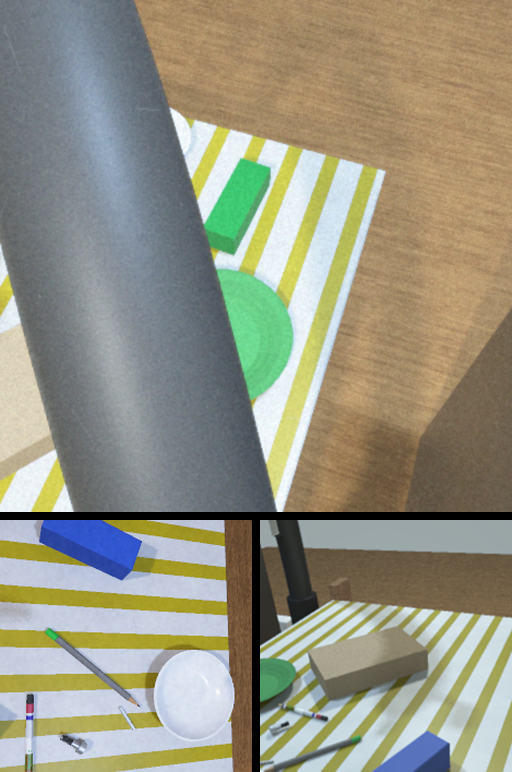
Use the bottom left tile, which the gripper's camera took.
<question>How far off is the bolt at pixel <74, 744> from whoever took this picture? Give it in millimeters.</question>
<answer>383mm</answer>
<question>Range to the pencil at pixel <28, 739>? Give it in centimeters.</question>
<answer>37.3cm</answer>
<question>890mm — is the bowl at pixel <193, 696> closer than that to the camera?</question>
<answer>Yep</answer>
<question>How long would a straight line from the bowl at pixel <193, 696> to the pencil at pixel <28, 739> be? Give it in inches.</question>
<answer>8.6in</answer>
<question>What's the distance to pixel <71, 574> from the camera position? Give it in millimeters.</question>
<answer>418mm</answer>
